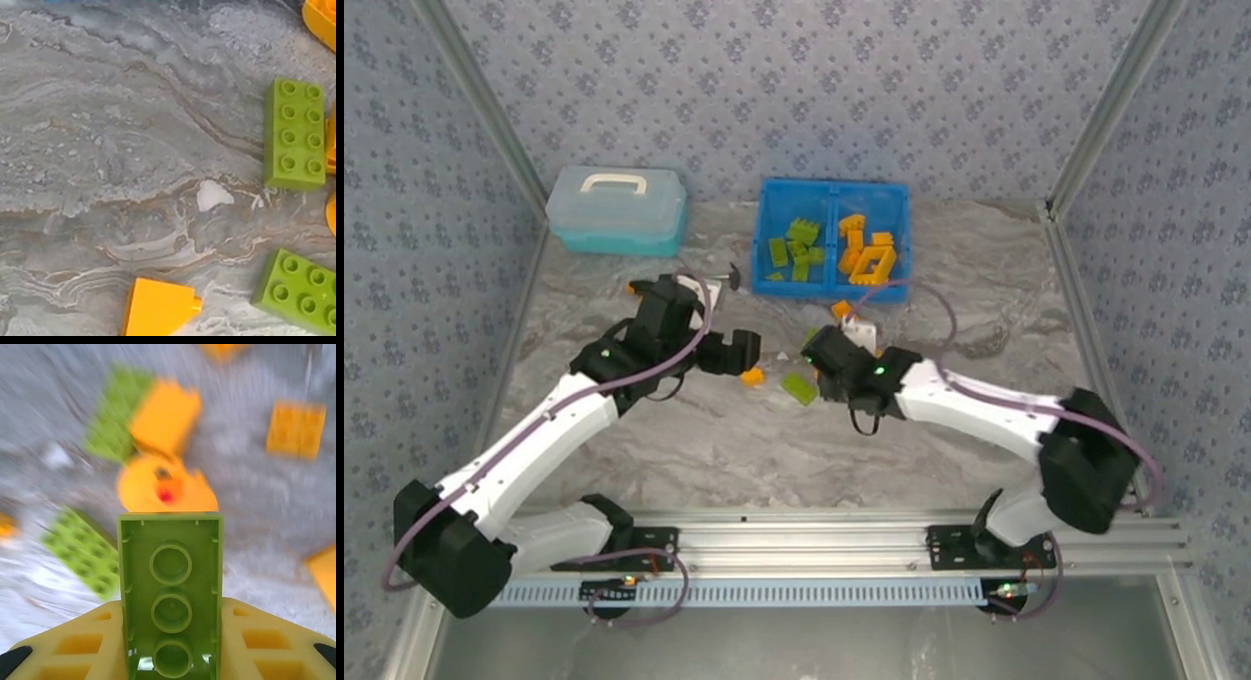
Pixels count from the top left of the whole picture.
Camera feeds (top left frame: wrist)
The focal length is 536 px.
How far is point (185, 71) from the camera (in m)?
0.331
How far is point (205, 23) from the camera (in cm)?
34.6
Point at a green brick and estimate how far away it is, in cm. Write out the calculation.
Pixel: (316, 297)
Edges: (307, 328), (334, 270)
Span in the image = sqrt((334 - 307)^2 + (328 - 270)^2) = 64 px
Real span: about 3.5 cm
Distance = focal length * real span / span in the image = 536 * 3.5 / 64 = 29.3 cm
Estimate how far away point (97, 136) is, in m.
0.305
